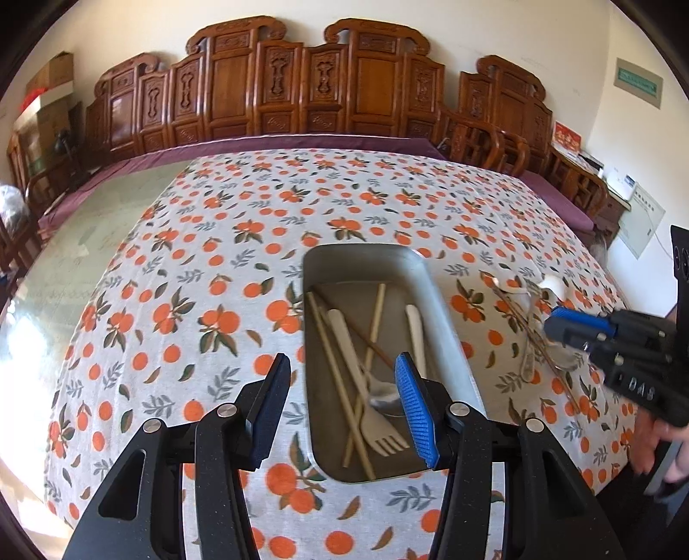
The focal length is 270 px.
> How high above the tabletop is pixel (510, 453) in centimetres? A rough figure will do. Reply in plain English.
Its height is 15 centimetres.
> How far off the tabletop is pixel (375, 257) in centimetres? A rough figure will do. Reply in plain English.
It's 4 centimetres up.
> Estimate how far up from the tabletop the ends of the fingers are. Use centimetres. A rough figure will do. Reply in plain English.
The tips are 10 centimetres up.
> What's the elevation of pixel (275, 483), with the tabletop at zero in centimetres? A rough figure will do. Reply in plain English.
Its height is 0 centimetres.
